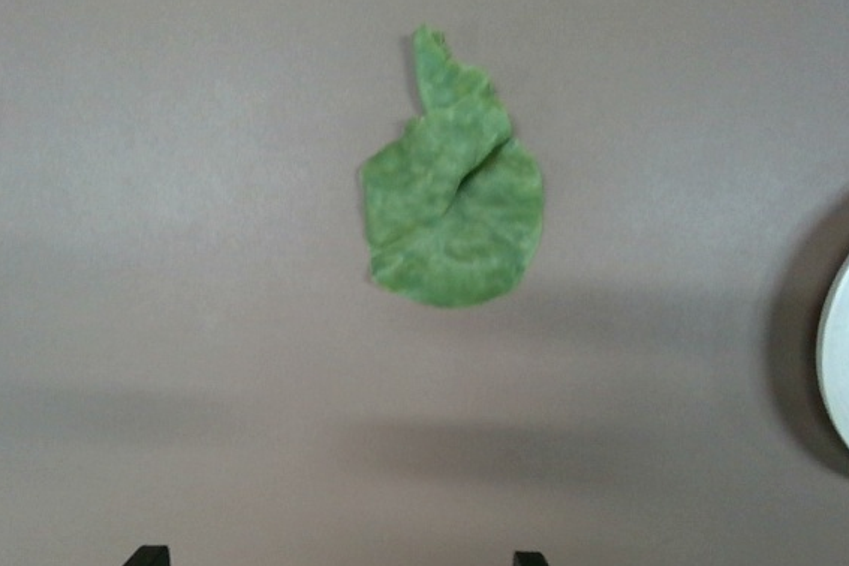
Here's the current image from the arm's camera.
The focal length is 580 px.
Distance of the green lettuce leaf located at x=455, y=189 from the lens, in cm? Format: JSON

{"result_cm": 31.5}

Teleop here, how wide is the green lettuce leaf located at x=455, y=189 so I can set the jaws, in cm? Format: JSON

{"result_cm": 9.3}

